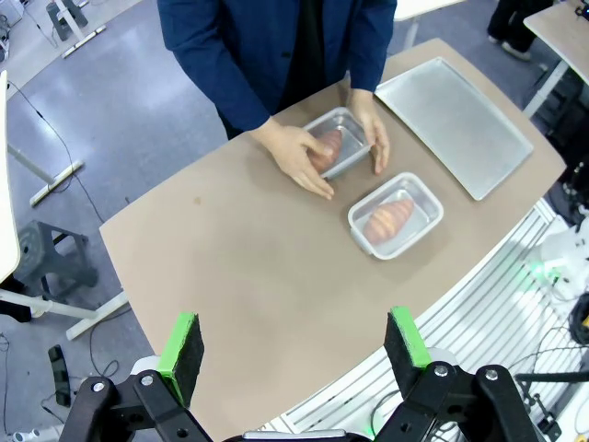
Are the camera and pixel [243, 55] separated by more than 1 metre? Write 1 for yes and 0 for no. 0
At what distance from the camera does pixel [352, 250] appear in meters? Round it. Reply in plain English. That's 0.71 metres.
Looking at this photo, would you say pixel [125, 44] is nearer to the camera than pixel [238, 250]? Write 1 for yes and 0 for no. 0
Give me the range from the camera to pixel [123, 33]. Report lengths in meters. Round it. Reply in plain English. 2.34 metres.
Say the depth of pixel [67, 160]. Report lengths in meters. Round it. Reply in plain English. That's 1.88 metres.
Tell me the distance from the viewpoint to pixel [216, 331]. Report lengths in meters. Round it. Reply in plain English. 0.66 metres from the camera.
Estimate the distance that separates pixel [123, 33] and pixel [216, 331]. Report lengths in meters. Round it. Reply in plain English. ~2.89 metres
